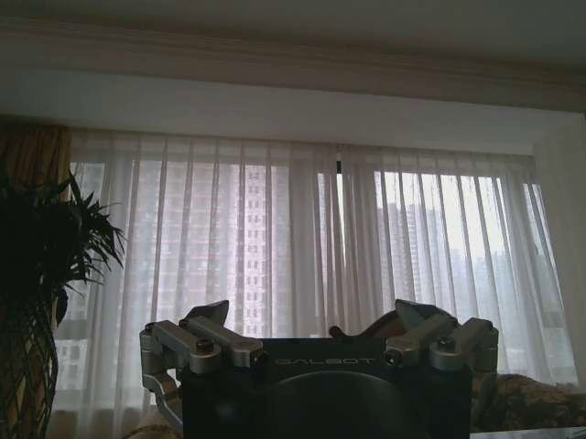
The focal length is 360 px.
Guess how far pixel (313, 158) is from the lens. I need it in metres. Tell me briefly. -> In camera coordinates, pixel (313, 158) has a depth of 2.85 meters.
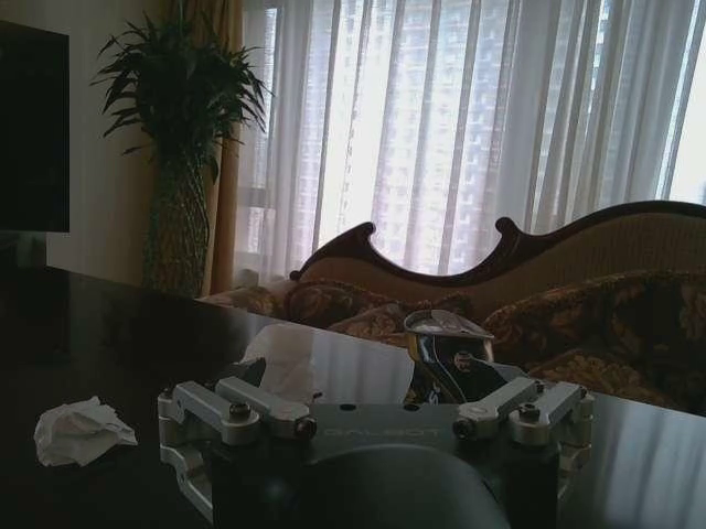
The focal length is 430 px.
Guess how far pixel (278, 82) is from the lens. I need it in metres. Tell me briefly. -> In camera coordinates, pixel (278, 82) has a depth of 2.61 meters.
